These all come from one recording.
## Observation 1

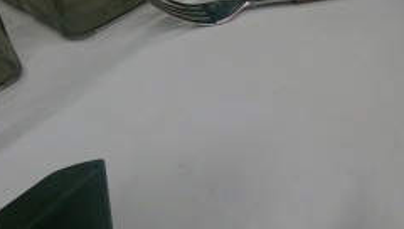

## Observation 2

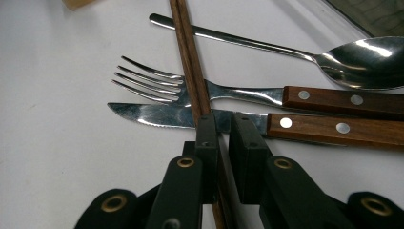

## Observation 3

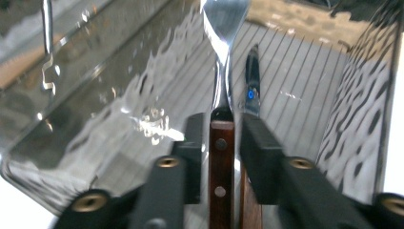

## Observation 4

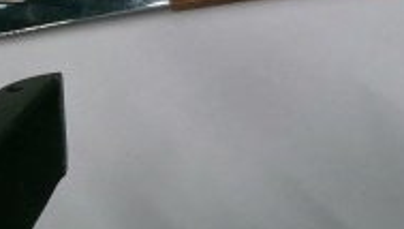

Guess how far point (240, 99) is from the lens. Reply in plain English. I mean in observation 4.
5.9 inches.
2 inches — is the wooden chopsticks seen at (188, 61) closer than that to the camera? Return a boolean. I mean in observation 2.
False
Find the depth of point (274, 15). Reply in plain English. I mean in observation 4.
Point (274, 15) sits about 6.6 inches away.
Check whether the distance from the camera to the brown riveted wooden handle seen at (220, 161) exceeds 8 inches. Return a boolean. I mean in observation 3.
False
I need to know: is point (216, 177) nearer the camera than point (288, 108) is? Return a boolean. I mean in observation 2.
True
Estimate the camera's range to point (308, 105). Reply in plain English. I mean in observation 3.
That's 7.5 inches.
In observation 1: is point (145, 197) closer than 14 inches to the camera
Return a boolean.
True
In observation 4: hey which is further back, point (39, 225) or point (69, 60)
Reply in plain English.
Point (69, 60) is more distant.
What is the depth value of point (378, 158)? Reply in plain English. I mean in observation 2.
Depth: 4.1 inches.
